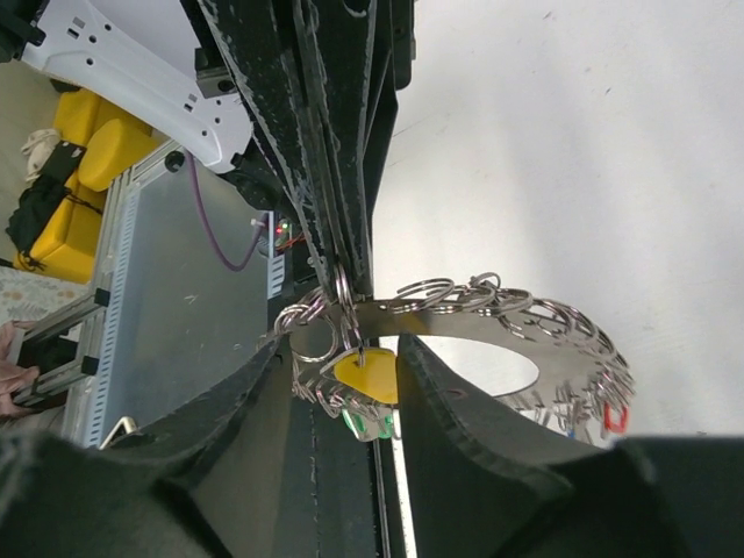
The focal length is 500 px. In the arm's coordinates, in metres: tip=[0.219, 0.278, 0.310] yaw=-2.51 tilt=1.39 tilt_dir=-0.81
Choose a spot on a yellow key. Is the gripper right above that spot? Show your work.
Yellow key: at (370, 378)
Where the gripper would land: (378, 360)
Gap right in the picture ≈ -0.007 m
Gap up in the picture ≈ -0.003 m
Picture right, in the arm's axes = (cos(yaw), sin(yaw)) = (cos(-2.51), sin(-2.51)) = (-0.807, -0.590)
Picture up, in the arm's axes = (-sin(yaw), cos(yaw)) = (0.590, -0.807)
Move = gap right × picture right + gap up × picture up = -0.007 × (-0.807, -0.590) + (-0.003) × (0.590, -0.807) = (0.004, 0.007) m
New position = tip + move = (0.219, 0.278) + (0.004, 0.007) = (0.223, 0.285) m
Distance to move = √(0.004² + 0.007²) = 0.008 m
Lined up (within 0.02 m)? 0.008 < 0.02, so yes
